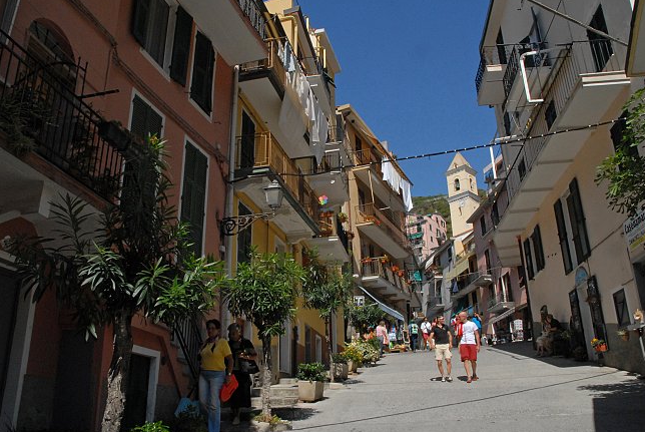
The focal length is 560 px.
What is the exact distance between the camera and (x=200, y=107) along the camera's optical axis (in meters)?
13.2

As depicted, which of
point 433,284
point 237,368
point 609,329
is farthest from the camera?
point 433,284

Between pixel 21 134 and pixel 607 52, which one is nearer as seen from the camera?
pixel 21 134

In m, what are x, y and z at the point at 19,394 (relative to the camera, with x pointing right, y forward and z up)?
(-3.95, 7.31, -2.33)

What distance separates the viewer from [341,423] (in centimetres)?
959

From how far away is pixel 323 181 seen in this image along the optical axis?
22333mm

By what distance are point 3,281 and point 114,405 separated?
3.01 metres

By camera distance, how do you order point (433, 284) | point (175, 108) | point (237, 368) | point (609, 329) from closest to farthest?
1. point (237, 368)
2. point (175, 108)
3. point (609, 329)
4. point (433, 284)

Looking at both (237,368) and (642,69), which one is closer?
(642,69)

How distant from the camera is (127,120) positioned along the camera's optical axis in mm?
10204

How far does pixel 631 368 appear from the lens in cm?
1310

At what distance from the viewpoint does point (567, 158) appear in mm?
15912

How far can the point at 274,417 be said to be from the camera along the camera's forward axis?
946cm

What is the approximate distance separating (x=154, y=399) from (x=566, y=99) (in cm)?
1160

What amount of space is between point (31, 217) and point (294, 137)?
11725 millimetres

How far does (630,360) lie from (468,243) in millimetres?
40546

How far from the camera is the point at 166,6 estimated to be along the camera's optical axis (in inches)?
496

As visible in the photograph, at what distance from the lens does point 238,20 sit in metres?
13.8

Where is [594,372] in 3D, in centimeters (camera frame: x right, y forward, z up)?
(680, 1376, -391)

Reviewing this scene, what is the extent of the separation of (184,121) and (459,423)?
8252 mm

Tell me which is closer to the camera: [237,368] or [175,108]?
[237,368]

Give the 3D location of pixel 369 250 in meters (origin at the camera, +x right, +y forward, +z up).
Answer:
(3.00, 35.80, -2.20)

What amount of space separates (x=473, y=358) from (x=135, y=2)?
11078mm
